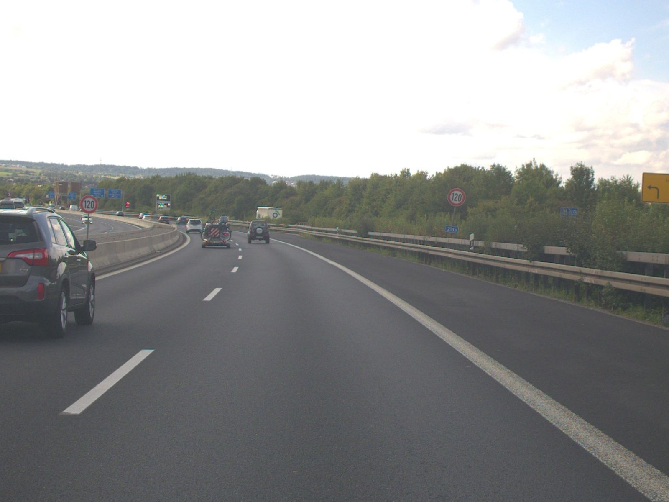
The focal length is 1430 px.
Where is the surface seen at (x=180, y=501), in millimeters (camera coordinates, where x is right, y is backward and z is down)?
(-862, -7997, 1387)

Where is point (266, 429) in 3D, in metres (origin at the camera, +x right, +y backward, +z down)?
(-0.51, -10.84, 1.34)

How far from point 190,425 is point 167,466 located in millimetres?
1943

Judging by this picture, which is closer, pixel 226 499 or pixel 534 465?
pixel 226 499

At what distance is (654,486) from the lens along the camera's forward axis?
864 centimetres

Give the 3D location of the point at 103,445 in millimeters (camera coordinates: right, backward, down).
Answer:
(-1618, -10007, 1352)

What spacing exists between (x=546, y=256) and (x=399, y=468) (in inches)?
1132

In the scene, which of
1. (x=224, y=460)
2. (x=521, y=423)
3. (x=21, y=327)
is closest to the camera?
(x=224, y=460)

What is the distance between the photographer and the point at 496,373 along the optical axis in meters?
15.3

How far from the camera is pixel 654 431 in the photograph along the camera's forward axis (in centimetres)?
1100

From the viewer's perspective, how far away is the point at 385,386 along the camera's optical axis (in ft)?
45.3

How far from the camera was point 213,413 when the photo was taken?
11.8 metres

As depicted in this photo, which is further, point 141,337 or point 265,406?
point 141,337

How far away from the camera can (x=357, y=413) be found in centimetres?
1162

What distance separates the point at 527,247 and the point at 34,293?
1061 inches

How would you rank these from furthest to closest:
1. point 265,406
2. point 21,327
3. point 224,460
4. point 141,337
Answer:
point 141,337 > point 21,327 > point 265,406 > point 224,460

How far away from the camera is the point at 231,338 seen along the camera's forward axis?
19716 mm

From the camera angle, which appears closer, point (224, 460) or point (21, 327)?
point (224, 460)

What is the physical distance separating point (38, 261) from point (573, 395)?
6.85 metres

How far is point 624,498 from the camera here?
827 centimetres

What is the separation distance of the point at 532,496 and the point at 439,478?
70 centimetres

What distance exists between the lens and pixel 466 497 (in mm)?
8161

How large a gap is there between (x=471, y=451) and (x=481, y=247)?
135 ft
